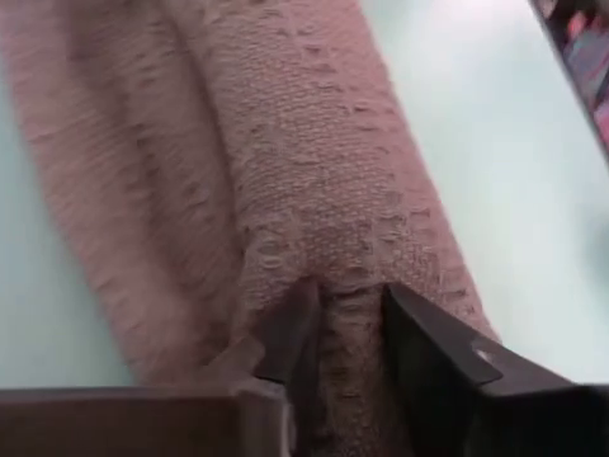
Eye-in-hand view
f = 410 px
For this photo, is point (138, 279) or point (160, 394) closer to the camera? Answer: point (160, 394)
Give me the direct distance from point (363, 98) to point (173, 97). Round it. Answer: around 0.06m
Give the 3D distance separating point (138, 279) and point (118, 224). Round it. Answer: around 0.02m
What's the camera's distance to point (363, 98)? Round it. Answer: around 0.12m
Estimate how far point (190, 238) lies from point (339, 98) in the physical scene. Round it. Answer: around 0.06m
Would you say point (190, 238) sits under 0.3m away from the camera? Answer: yes
